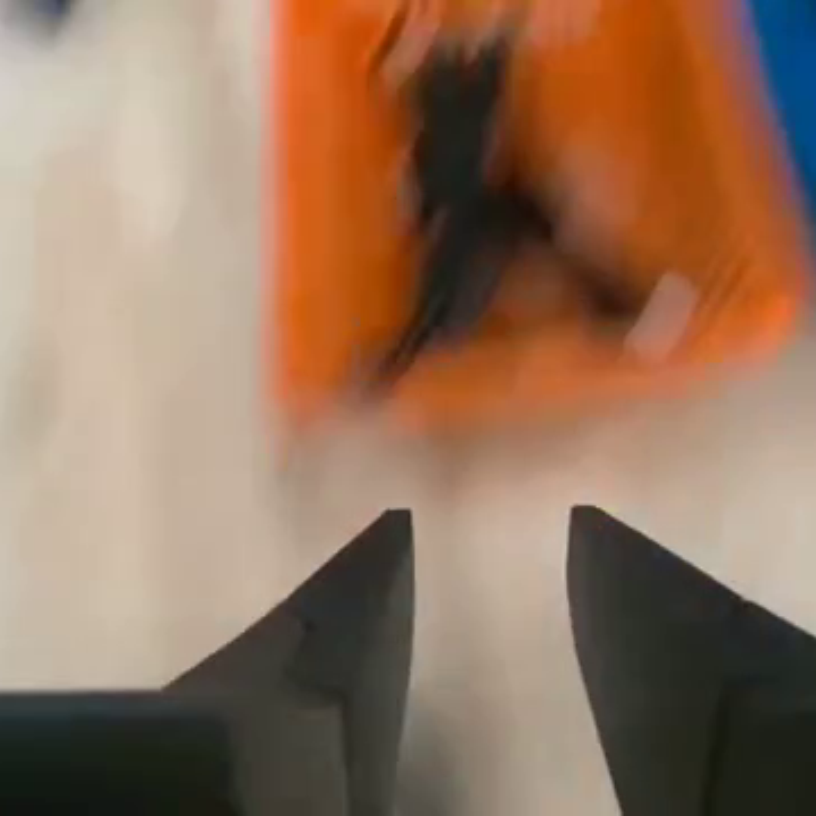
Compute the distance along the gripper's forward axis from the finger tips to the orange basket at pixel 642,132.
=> around 0.136 m
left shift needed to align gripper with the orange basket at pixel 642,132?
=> nope
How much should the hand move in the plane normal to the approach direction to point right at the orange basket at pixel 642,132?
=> right 0.053 m and up 0.058 m
